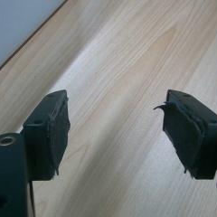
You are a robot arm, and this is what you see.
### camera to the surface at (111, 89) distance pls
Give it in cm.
16.6 cm

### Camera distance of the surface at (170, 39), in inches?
7.5 in

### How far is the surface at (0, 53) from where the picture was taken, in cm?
14.7 cm

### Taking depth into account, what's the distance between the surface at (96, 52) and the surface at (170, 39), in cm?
7.4 cm

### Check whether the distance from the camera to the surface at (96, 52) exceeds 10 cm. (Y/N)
Y

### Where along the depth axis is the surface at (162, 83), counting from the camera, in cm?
17.4 cm

